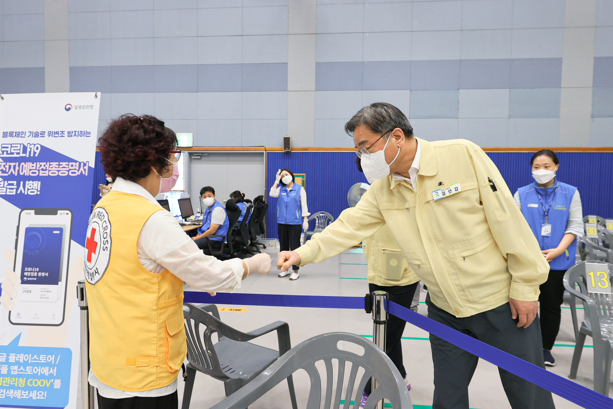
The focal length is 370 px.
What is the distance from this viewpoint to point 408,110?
872 centimetres

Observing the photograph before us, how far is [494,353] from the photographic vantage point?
126 centimetres

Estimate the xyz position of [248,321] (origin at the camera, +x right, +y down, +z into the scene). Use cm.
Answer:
(-60, 121, 379)

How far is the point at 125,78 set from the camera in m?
9.18

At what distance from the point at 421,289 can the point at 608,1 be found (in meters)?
8.21

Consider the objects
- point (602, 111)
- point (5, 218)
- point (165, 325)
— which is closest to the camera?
point (165, 325)

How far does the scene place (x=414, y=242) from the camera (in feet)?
4.87

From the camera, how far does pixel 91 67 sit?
921 cm

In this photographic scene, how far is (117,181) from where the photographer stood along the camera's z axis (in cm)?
123

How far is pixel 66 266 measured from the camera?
199 centimetres

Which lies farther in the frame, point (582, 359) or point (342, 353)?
point (582, 359)

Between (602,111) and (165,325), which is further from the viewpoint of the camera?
(602,111)

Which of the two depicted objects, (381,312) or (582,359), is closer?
(381,312)

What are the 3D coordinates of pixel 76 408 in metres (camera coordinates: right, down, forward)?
(-1.41, 1.24, 2.23)

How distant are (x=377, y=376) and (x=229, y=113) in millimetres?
8703

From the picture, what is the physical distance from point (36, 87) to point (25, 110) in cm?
925

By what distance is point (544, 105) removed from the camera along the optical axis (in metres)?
8.41

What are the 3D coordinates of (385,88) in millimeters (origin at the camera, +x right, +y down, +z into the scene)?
(1878, -2765, 8742)

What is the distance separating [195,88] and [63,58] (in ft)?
11.3

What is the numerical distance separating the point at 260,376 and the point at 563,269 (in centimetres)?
266

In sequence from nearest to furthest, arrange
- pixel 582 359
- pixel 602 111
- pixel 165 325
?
1. pixel 165 325
2. pixel 582 359
3. pixel 602 111

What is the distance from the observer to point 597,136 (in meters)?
8.43

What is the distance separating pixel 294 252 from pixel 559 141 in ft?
30.1
